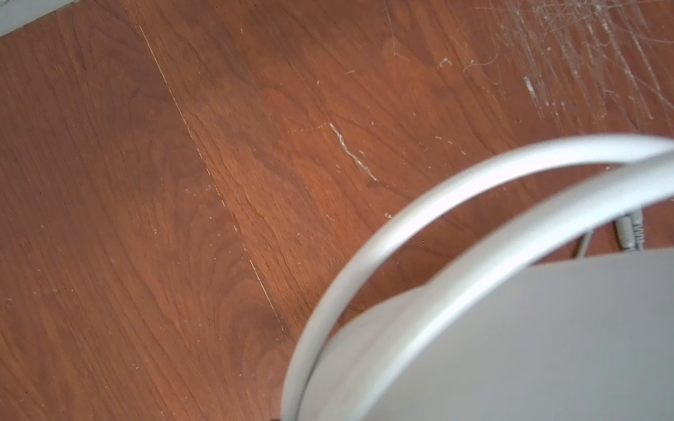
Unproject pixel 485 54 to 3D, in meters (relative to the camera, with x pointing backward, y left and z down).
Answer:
(-0.280, -0.109, -0.108)

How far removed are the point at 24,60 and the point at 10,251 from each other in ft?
0.42

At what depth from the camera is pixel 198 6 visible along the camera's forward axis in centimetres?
24.8

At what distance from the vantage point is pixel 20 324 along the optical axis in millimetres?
197

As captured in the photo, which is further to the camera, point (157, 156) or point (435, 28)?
point (435, 28)

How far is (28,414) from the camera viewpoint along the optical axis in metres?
0.19

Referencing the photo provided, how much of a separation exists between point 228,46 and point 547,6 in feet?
0.81

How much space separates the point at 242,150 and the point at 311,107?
5.9 cm

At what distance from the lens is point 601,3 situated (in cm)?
30.1

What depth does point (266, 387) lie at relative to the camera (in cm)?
22.0

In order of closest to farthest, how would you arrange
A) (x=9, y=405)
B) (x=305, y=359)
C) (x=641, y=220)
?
(x=305, y=359), (x=9, y=405), (x=641, y=220)

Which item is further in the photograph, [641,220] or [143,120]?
[641,220]

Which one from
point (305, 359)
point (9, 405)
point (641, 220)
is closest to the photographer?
point (305, 359)

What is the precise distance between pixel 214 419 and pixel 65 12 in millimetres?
295

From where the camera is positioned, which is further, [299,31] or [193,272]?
[299,31]

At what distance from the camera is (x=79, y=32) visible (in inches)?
9.07

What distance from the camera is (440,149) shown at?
26.5cm

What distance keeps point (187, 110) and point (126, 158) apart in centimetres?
5.5

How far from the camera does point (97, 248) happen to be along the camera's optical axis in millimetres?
213

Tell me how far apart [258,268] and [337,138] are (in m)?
0.11

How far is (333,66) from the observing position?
0.26 meters

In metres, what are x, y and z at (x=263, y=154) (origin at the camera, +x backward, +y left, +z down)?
(-0.241, 0.055, -0.037)

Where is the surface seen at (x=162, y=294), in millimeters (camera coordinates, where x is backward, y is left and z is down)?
(-216, 125, 56)
